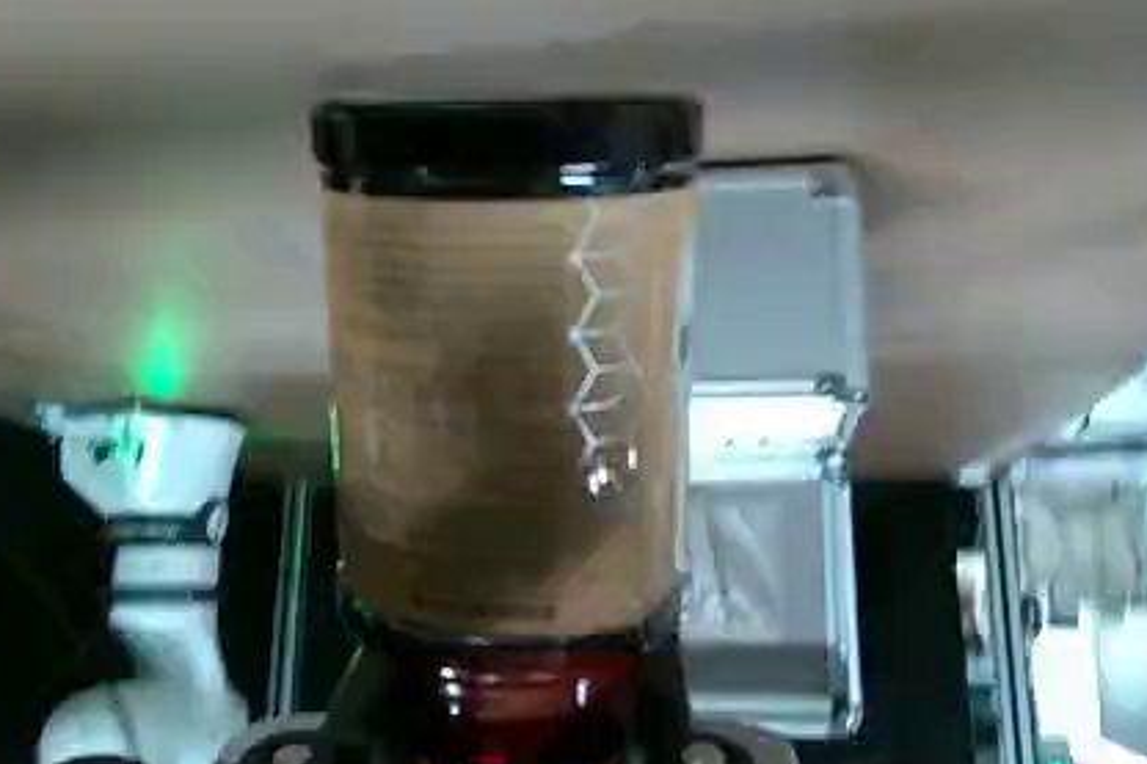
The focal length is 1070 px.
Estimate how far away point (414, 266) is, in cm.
10.8
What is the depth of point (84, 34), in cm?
41.4
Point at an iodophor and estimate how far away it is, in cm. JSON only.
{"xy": [500, 387], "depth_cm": 10.9}
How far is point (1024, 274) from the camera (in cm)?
68.7
